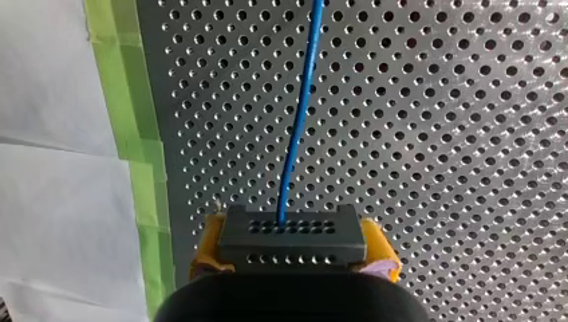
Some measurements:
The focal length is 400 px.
- If you measured straight from the point at (x=158, y=169) to the point at (x=535, y=160) with a ruler, what would you get, in cm? Tell me briefly.
- 36.0 cm or so.
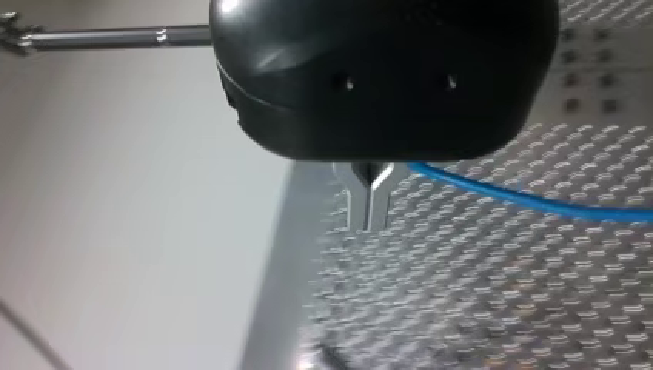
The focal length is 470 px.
- If you measured straight from the point at (x=561, y=178) to the point at (x=270, y=158) with a ruler, what would you get, in cm? Tell me briefly.
- 27.6 cm or so.
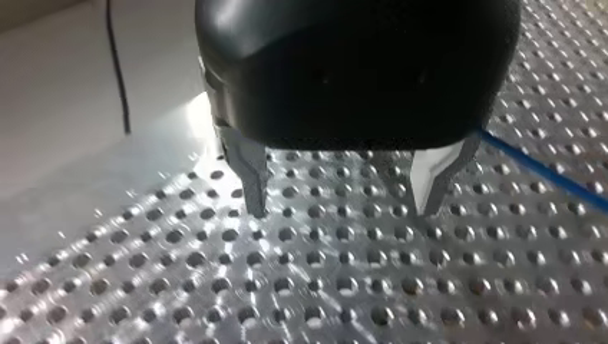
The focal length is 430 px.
- If you measured straight from the point at (x=167, y=224) to the point at (x=578, y=76) with a ruler, what would you get, in cm? Tell me briefly.
- 27.5 cm or so.
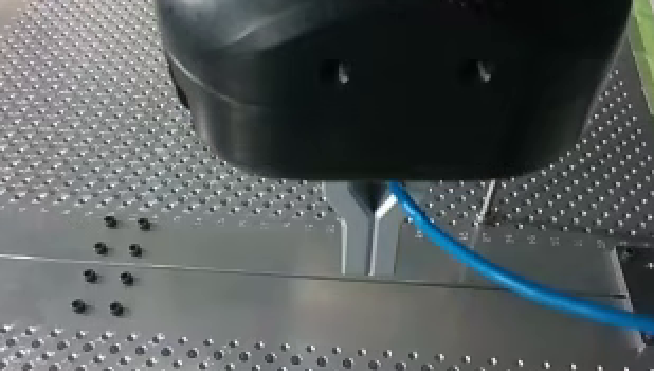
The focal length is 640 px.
- If you measured straight from the point at (x=83, y=196) to the point at (x=443, y=331) with a ruler, what would you get, in cm? Tell me briefly.
- 34.9 cm or so.
